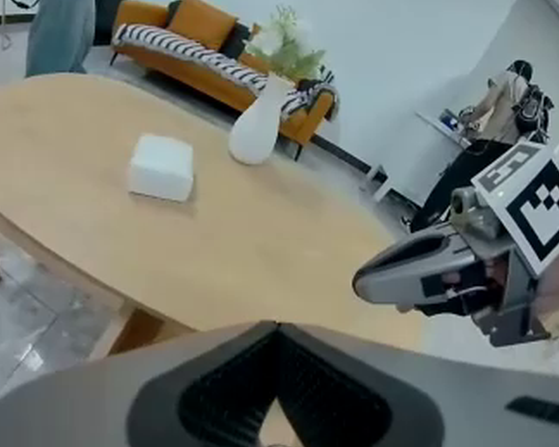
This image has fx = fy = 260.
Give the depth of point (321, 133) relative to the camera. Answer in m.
~2.332 metres
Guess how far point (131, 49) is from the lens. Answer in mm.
~1497 millimetres
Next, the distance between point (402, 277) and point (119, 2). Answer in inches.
~117.4 inches
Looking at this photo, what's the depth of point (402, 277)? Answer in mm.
~199 millimetres
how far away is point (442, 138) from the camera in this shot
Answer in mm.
~1698 millimetres
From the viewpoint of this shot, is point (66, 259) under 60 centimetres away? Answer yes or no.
yes
